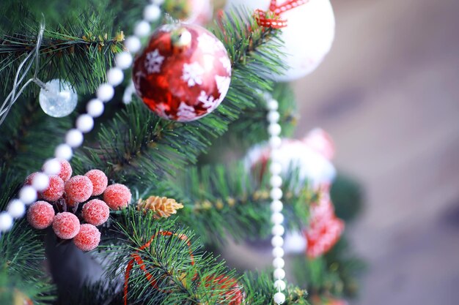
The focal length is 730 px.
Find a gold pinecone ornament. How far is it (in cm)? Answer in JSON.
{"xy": [159, 206], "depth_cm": 46.2}
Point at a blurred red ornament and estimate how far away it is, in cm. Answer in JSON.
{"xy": [182, 72], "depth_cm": 42.1}
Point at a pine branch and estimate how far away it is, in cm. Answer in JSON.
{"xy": [181, 142], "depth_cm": 49.1}
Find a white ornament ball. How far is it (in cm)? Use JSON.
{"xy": [58, 99], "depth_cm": 48.4}
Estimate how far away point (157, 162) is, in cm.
49.0
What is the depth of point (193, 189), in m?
0.568
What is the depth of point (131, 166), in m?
0.486
